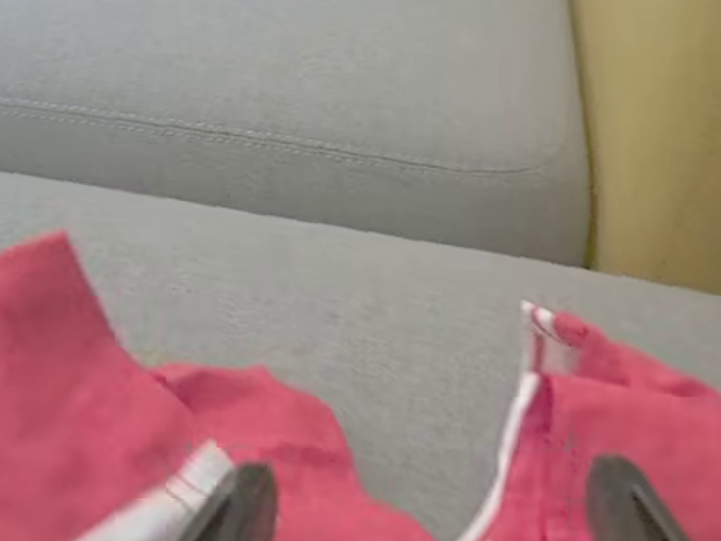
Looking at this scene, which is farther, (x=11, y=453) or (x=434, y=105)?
(x=434, y=105)

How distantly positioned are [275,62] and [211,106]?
61mm

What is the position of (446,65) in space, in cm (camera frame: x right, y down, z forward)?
(6.5, -14.8, 61.3)

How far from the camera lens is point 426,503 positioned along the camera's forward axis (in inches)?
9.48

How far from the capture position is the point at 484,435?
27.0 cm

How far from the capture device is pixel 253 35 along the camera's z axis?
1.991 ft

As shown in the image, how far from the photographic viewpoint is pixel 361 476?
0.249m

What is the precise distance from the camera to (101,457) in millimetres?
162

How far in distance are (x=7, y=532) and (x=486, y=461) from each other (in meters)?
0.158

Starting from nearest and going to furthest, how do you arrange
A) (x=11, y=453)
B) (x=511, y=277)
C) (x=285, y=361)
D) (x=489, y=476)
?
(x=11, y=453)
(x=489, y=476)
(x=285, y=361)
(x=511, y=277)

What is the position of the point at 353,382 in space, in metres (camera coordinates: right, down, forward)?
(-0.003, 0.041, 0.289)

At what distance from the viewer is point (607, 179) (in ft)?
1.903

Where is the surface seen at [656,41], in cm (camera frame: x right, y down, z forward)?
(19.3, -14.7, 52.8)

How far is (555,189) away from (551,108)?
80mm

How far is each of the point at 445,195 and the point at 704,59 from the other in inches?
6.93

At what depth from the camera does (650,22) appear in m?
0.546

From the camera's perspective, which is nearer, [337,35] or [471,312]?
[471,312]

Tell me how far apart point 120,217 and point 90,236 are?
0.023 metres

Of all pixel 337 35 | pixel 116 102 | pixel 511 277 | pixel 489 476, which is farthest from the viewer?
pixel 337 35

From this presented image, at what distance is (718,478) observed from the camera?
0.213 metres

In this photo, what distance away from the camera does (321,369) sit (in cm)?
29.4

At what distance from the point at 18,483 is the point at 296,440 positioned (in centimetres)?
8.7

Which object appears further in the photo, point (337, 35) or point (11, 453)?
point (337, 35)
